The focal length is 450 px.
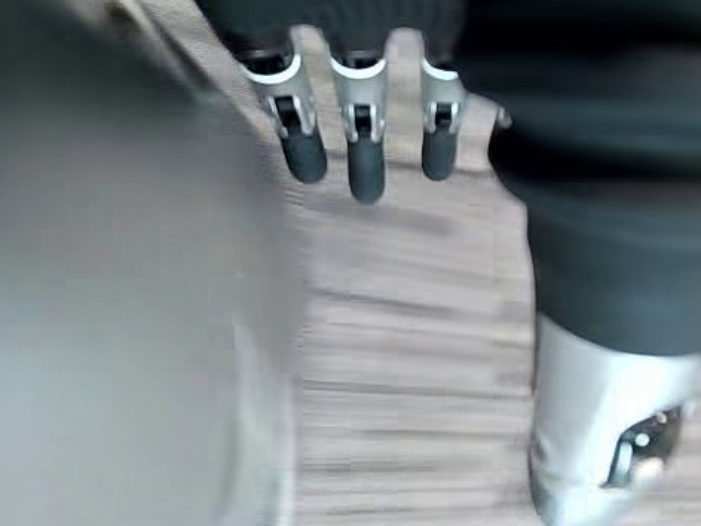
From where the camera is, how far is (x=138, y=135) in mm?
165

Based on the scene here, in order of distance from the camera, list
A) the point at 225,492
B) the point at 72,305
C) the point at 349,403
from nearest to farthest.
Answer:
1. the point at 72,305
2. the point at 225,492
3. the point at 349,403

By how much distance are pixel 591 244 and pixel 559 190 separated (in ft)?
0.049

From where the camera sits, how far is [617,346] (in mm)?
107

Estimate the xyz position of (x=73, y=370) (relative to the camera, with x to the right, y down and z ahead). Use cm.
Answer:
(-7.6, 3.0, 13.6)

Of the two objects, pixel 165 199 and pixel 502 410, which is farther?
pixel 502 410

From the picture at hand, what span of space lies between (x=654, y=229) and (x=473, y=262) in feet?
1.709

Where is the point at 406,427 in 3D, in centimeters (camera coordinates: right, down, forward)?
(6.8, 19.8, 53.7)

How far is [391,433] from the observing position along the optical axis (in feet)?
1.748

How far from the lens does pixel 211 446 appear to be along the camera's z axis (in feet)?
0.556

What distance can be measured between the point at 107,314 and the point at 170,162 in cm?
5.9

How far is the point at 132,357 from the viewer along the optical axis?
14.9 cm

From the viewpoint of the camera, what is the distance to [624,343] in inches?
4.06

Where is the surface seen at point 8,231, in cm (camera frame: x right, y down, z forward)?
(-8.7, -0.8, 12.9)

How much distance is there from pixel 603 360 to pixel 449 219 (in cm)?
46.4

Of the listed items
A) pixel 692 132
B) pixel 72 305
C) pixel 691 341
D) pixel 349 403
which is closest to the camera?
pixel 692 132

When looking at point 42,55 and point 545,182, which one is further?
point 42,55

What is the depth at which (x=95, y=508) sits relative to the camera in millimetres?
138

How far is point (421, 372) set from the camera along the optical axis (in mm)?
548

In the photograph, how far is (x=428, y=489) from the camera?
53.5 centimetres

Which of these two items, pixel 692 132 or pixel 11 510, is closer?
pixel 692 132

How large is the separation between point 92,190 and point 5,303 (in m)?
0.040

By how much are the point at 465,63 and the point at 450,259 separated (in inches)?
20.56
